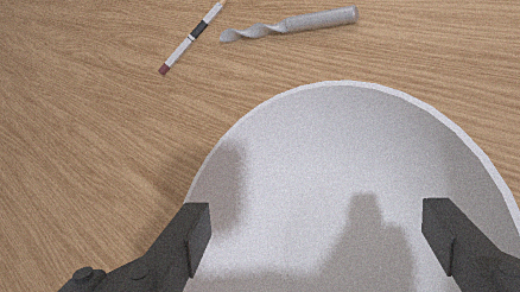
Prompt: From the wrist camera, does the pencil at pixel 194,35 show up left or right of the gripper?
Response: Left!

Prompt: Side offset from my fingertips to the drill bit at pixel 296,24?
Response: 1 centimetre to the left, more or less.

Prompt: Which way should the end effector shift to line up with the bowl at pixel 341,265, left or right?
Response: It's right for the bowl at pixel 341,265.

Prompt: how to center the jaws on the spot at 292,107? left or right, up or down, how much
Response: Go 1 centimetre to the left and 2 centimetres up.

